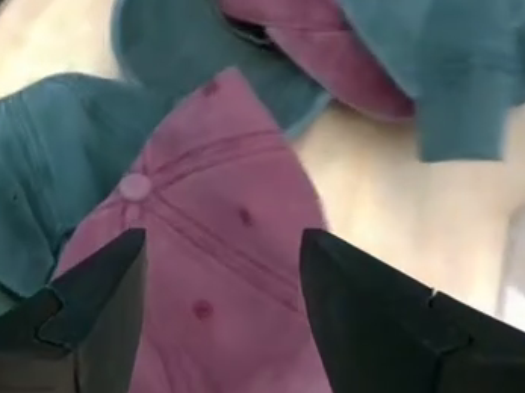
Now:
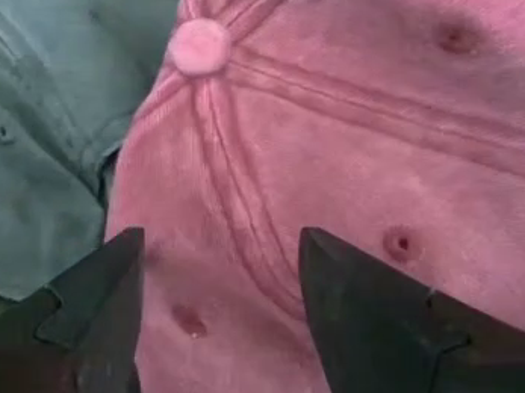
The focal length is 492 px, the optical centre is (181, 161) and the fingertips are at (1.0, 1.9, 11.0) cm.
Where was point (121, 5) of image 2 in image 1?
[103, 151]
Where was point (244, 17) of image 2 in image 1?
[162, 180]
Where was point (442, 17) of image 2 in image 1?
[244, 207]
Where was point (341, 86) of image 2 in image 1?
[199, 227]
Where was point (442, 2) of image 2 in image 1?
[245, 200]
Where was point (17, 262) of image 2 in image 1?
[8, 269]
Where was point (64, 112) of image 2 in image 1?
[52, 199]
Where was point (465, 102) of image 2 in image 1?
[250, 251]
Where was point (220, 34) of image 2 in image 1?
[148, 184]
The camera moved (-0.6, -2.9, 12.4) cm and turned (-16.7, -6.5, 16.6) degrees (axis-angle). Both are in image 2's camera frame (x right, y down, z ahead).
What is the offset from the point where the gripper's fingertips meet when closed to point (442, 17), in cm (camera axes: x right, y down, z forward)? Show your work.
Same point in image 1: (244, 207)
Lens distortion: small
With the camera's turn undone = (244, 207) rotated by (16.7, 6.5, -16.6) degrees = (293, 34)
Parallax in x = 293 - 442 = -149 px
Pixels from centre = 293 - 181 = 112 px
Depth = (focal length * move right - pixels from centre * move ahead) / parallax = (492 * (-0.6) - 112 * 12.4) / (-149) = (-295.2 - 1388.8) / (-149) = -1684 / (-149) = 11.3 cm
Right of the camera = (x - centre x) * depth / focal length = (442 - 181) * 11.3 / 492 = 6.0 cm
Down from the camera = (y - centre y) * depth / focal length = (17 - 161) * 11.3 / 492 = -3.3 cm
Offset = (right, down, depth) - fingertips = (6.0, -3.3, 11.3) - (1.0, 1.9, 11.0) = (5.0, -5.2, 0.3) cm
Between the fingers? no
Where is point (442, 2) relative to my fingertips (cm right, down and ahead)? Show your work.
Same point in image 1: (245, 200)
Lens distortion: small
With the camera's turn undone = (245, 200) rotated by (16.7, 6.5, -16.6) degrees = (292, 26)
Parallax in x = 292 - 442 = -150 px
Pixels from centre = 292 - 181 = 111 px
Depth = (focal length * move right - pixels from centre * move ahead) / parallax = (492 * (-0.6) - 111 * 12.4) / (-150) = (-295.2 - 1376.4) / (-150) = -1671.6 / (-150) = 11.1 cm
Right of the camera = (x - centre x) * depth / focal length = (442 - 181) * 11.1 / 492 = 5.9 cm
Down from the camera = (y - centre y) * depth / focal length = (2 - 161) * 11.1 / 492 = -3.6 cm
Offset = (right, down, depth) - fingertips = (5.9, -3.6, 11.1) - (1.0, 1.9, 11.0) = (4.9, -5.5, 0.1) cm
Between the fingers? no
